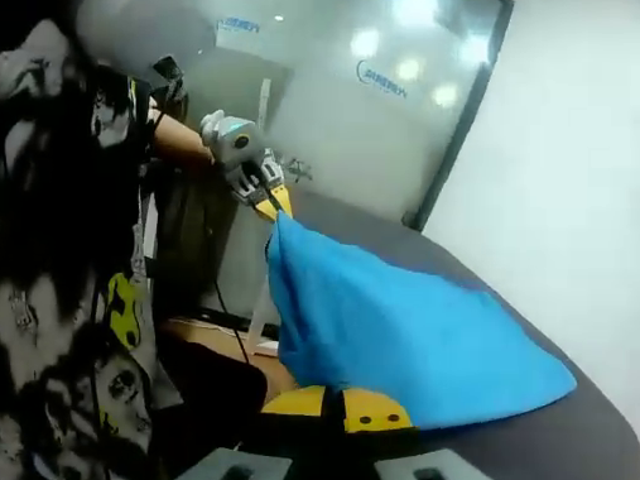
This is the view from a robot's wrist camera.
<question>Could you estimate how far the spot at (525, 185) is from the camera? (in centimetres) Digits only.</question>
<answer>70.3</answer>
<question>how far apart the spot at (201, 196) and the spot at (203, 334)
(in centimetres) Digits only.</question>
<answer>62.2</answer>
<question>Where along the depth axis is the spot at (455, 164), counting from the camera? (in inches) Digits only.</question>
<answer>42.8</answer>
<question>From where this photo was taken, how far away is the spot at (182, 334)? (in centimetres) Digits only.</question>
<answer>104.1</answer>
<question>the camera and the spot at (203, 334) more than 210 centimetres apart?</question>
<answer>No.</answer>
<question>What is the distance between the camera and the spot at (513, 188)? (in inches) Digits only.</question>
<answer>29.7</answer>
